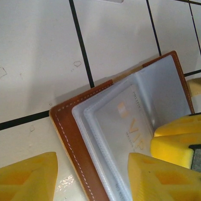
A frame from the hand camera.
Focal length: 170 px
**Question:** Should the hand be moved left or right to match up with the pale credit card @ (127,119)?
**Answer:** Right.

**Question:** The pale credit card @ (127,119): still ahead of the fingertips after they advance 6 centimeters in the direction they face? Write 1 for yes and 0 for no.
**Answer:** 0

